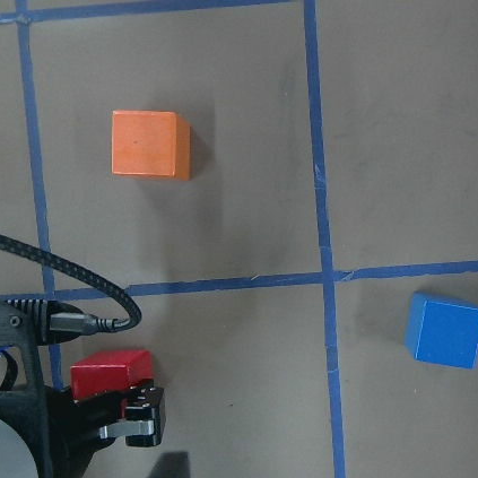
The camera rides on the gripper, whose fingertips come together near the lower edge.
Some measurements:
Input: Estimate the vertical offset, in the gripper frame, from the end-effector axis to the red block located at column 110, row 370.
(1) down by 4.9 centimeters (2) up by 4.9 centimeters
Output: (1)
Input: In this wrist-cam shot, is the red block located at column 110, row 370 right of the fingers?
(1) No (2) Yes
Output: (1)
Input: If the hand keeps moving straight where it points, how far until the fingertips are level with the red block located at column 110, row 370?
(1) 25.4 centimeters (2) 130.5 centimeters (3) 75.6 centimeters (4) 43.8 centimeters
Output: (1)
